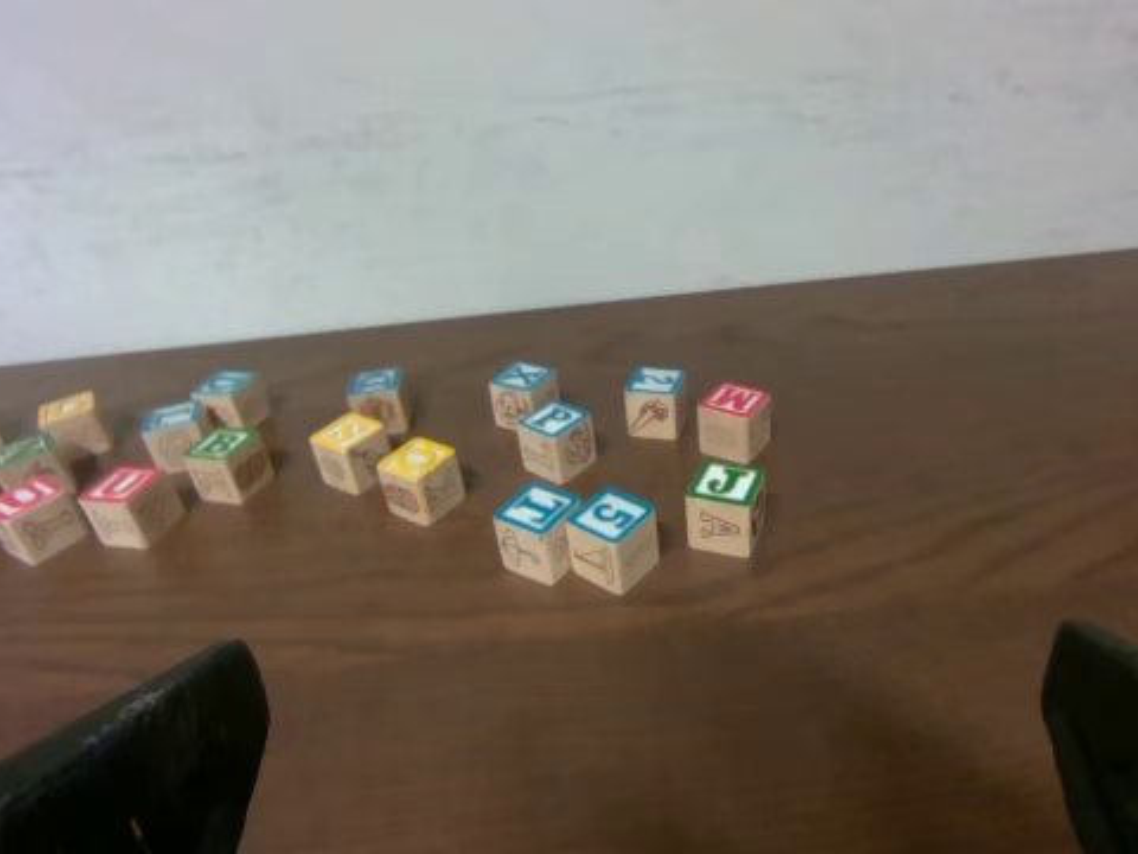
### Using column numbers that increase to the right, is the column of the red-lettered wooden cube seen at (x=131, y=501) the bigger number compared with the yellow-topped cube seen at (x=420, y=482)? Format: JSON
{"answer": "no"}

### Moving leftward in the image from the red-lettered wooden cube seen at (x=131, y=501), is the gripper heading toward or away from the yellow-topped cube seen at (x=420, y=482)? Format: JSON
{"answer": "away from"}

